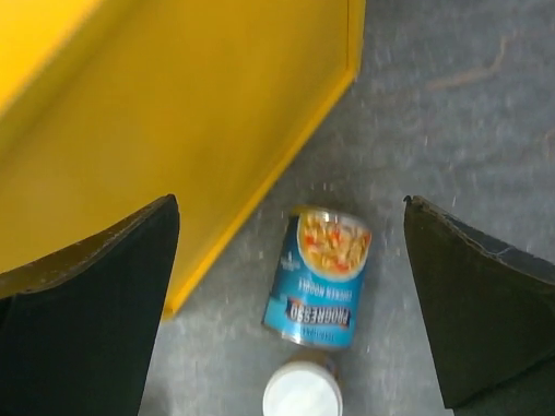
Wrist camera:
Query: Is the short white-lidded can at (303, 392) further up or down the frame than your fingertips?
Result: The short white-lidded can at (303, 392) is further down in the frame.
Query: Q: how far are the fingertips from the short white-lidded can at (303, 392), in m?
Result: 0.266 metres in a straight line.
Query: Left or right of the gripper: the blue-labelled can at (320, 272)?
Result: Confirmed: right.
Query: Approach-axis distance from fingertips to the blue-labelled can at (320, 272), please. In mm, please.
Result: 75 millimetres along the approach axis.
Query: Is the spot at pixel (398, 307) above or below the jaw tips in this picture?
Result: The spot at pixel (398, 307) appears below the jaw tips in the picture.
